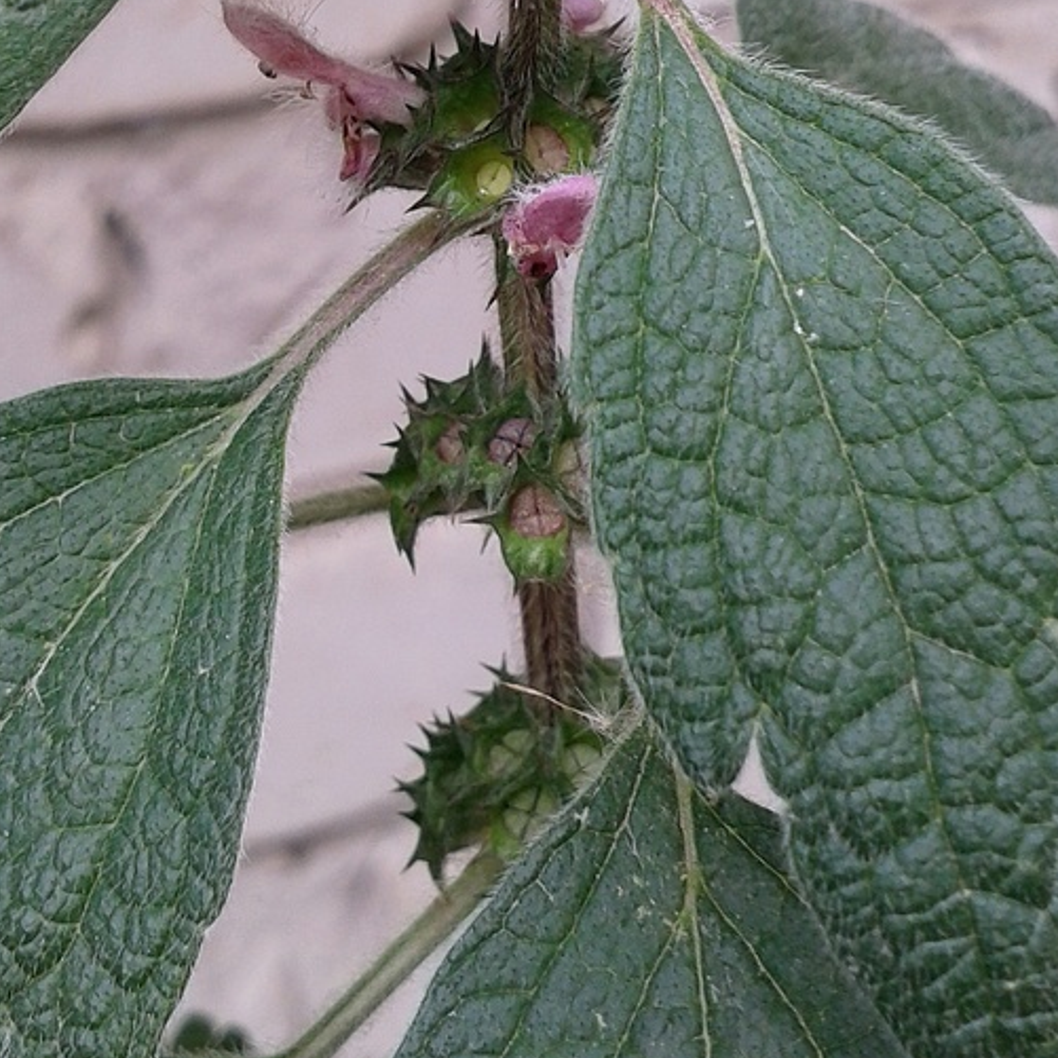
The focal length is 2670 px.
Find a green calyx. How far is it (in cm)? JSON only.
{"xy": [482, 134], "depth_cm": 17.2}
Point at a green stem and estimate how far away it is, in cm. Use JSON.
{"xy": [379, 985], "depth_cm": 18.5}
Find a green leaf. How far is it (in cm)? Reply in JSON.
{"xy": [873, 535], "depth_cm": 14.2}
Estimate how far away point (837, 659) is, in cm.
14.1
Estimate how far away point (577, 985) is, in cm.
16.0
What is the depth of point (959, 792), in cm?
14.0
